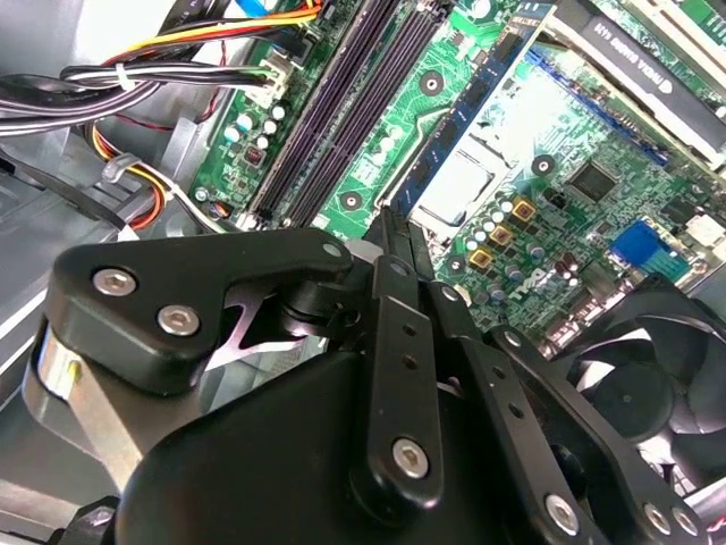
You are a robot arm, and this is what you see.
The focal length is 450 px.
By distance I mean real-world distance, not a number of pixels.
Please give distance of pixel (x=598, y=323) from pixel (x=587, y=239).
57 millimetres
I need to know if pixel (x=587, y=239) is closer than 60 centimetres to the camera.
yep
